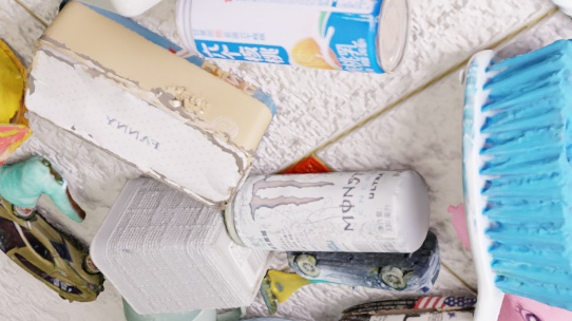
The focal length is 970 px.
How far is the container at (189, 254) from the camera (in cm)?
78.5
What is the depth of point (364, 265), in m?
0.72
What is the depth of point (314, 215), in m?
0.68
